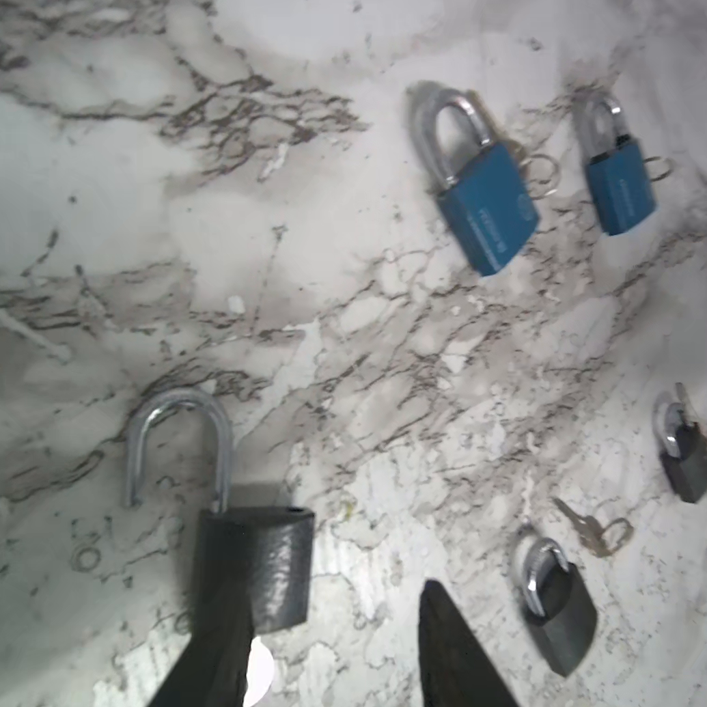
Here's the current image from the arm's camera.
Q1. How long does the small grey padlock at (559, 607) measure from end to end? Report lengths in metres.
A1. Maybe 0.051 metres.

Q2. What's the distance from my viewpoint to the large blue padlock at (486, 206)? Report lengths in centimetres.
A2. Estimated at 16.7 centimetres.

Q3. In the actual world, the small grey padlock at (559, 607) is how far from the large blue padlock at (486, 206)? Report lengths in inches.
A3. Approximately 6.0 inches.

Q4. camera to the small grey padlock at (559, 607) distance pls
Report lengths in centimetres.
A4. Estimated at 18.6 centimetres.

